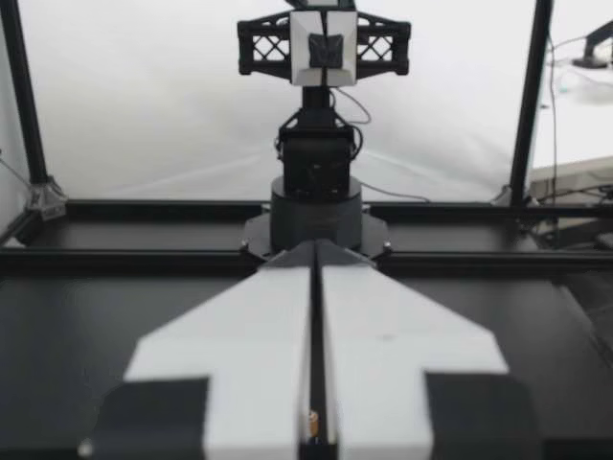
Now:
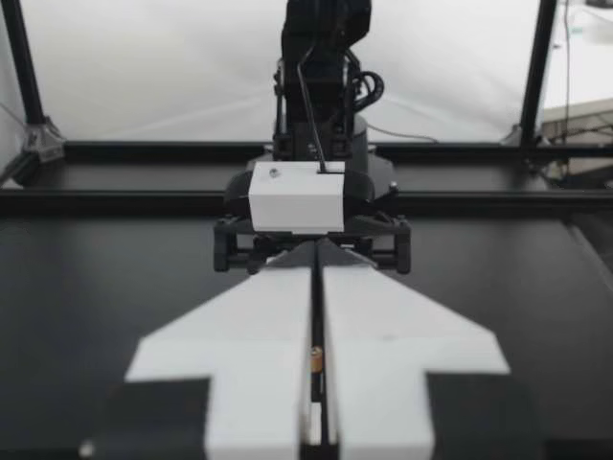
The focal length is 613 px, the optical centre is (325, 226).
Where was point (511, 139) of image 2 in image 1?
[502, 199]
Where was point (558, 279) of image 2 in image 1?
[549, 340]
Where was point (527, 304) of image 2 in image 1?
[518, 365]
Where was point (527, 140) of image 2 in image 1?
[517, 200]
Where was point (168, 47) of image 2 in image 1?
[170, 110]
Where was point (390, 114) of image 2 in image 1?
[384, 174]
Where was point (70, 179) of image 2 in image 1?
[72, 238]
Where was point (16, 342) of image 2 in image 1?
[16, 404]
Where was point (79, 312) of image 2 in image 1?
[78, 373]
